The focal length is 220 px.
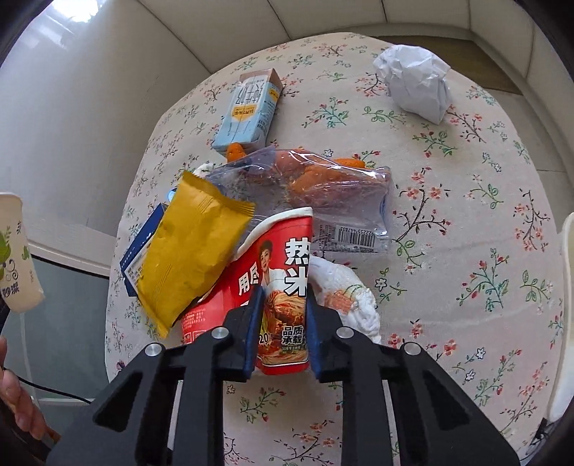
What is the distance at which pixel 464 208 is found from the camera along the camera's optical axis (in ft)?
0.416

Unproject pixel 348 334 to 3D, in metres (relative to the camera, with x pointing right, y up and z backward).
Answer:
(0.025, -0.037, -0.075)

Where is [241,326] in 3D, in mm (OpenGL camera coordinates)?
(-17, -36, -85)

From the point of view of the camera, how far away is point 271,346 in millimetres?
99

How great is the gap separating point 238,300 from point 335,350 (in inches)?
3.23

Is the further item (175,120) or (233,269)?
(175,120)

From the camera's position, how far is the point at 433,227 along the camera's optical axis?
0.136 meters

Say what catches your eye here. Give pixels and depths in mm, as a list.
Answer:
- white paper ball [416, 84]: 126 mm
- red instant-noodle cup [283, 272]: 107 mm
- yellow snack bag [190, 251]: 152 mm
- crumpled white wrapper [344, 294]: 125 mm
- blue box [142, 244]: 207 mm
- blue milk carton [249, 109]: 208 mm

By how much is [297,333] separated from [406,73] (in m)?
0.210

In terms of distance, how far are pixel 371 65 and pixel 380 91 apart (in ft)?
0.209

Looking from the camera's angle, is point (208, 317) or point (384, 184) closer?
point (384, 184)

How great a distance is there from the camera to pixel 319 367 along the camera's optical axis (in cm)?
6.5

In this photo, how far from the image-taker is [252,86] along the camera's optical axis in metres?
0.213

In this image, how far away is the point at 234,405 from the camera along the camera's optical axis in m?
0.157

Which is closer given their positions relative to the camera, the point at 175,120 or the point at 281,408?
the point at 281,408

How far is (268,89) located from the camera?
20.5cm

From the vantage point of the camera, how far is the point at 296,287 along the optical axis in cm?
10.5

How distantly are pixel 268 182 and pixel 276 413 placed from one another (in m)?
0.189
